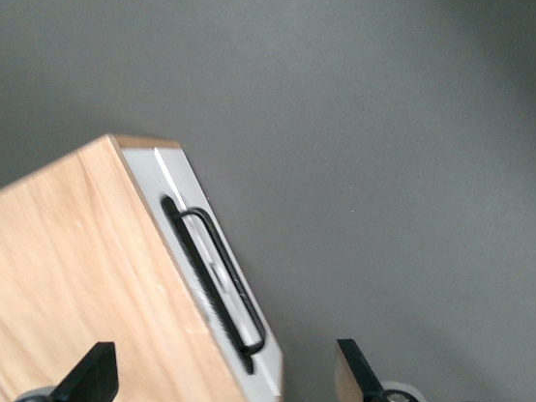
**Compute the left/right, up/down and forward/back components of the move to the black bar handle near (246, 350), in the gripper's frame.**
right 0.005 meters, down 0.090 meters and forward 0.219 meters

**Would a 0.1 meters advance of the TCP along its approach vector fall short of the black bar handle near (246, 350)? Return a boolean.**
true

